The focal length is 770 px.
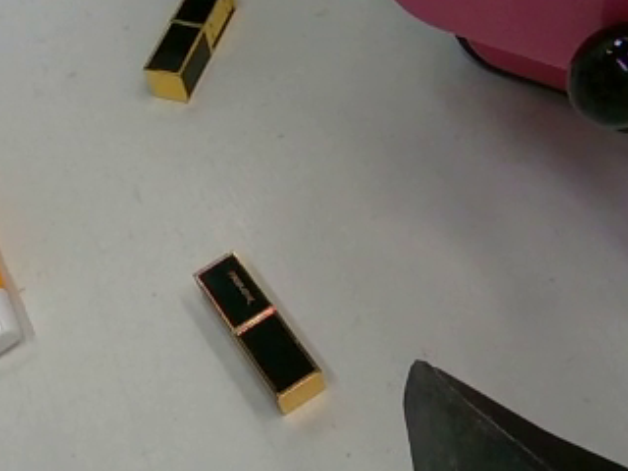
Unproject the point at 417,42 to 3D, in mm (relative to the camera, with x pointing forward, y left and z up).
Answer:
(445, -55, 106)

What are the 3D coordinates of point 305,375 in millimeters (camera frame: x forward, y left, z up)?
(325, 4, -60)

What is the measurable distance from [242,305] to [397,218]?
0.092 meters

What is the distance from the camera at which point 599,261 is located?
36.6 centimetres

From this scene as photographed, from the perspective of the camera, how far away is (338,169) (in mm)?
405

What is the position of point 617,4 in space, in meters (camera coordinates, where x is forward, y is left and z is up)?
(0.251, -0.090, 0.069)

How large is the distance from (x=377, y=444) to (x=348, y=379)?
3.2cm

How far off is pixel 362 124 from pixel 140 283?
0.144 meters

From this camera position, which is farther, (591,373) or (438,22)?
(591,373)

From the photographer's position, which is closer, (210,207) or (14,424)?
(14,424)

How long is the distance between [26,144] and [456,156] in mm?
238

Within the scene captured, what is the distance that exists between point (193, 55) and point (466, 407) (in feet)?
1.132

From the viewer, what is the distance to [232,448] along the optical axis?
0.333 meters

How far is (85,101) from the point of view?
445 mm

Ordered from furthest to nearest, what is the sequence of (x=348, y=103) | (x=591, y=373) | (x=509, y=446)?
(x=348, y=103) → (x=591, y=373) → (x=509, y=446)

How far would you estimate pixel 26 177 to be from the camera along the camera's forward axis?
16.56 inches

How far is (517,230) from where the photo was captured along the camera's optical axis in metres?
0.378

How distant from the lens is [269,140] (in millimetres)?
418

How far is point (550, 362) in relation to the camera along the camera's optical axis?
343 millimetres

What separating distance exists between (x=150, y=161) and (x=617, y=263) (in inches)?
9.35

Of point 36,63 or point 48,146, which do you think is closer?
point 48,146

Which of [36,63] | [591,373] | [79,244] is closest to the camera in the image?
[591,373]

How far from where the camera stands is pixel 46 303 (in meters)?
0.378
